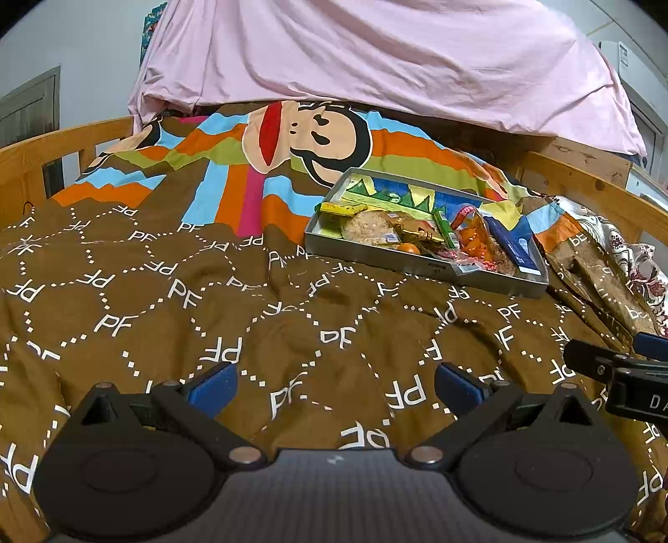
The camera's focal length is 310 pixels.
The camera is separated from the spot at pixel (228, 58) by 675 mm.
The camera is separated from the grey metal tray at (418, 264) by 391 mm.
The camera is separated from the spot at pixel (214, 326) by 247 mm.
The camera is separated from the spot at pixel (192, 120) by 670 mm.
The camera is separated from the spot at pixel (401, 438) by 186 mm.
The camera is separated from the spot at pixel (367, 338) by 254 mm.
